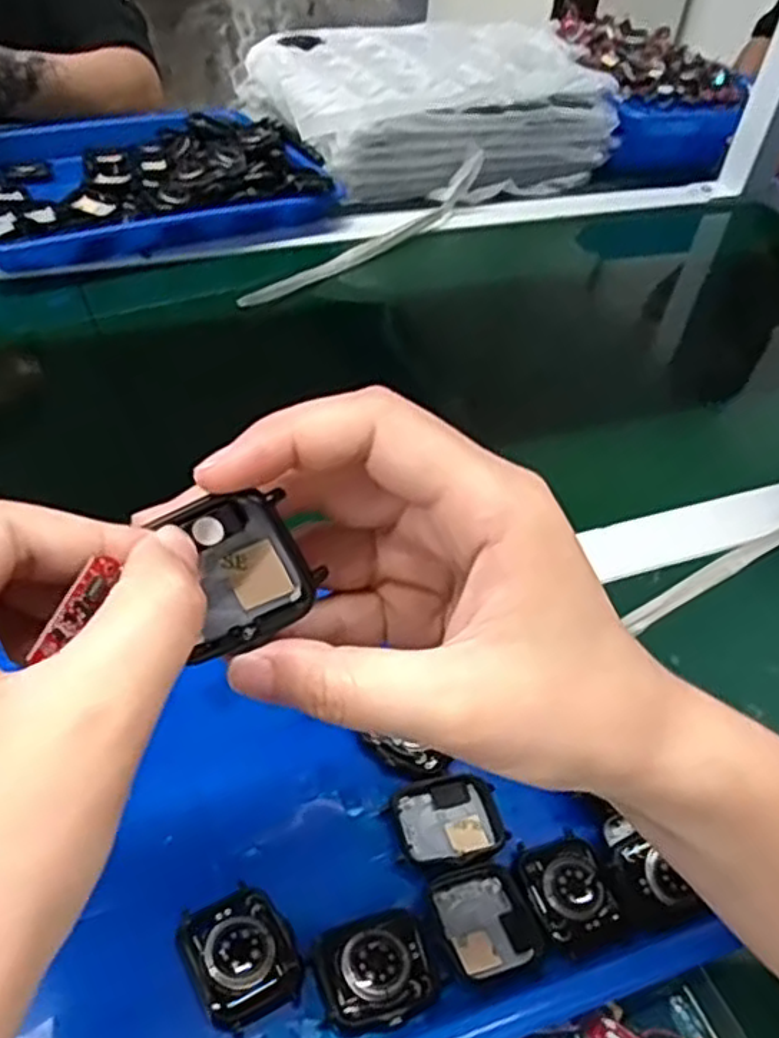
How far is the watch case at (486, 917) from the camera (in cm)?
32.5
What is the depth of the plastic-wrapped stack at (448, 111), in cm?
87.3
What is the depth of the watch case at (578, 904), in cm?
33.3
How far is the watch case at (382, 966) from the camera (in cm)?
30.7
